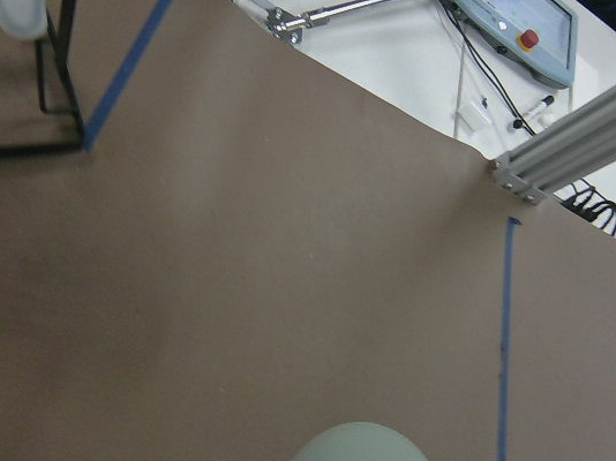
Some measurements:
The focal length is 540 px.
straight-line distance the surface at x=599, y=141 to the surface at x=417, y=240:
20.0 cm
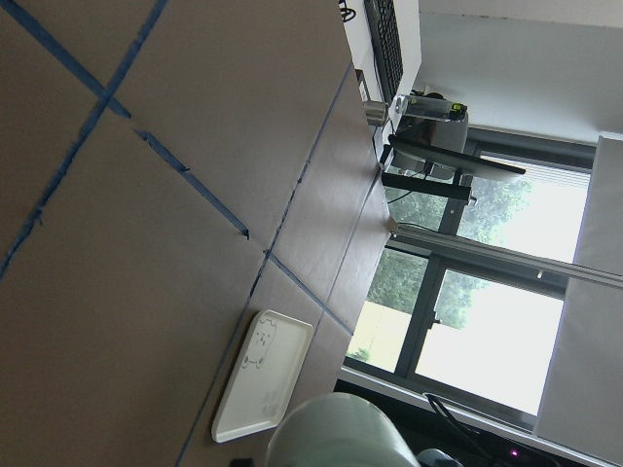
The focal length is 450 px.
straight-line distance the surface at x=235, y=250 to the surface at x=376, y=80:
76.2 cm
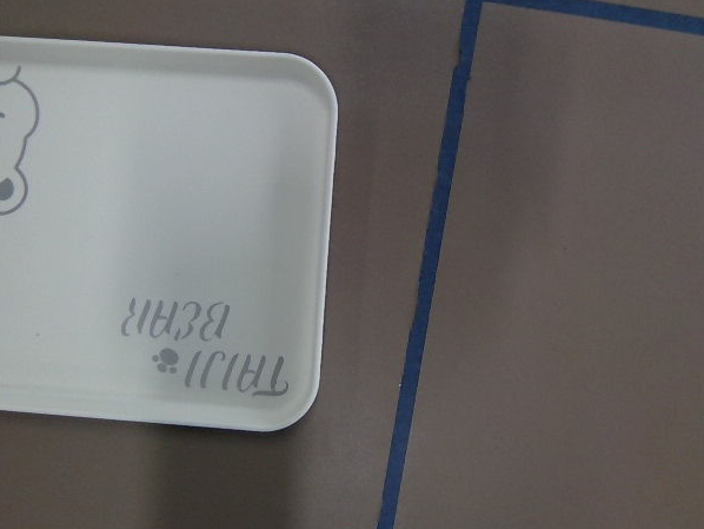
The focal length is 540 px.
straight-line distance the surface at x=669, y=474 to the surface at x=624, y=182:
18.2 cm
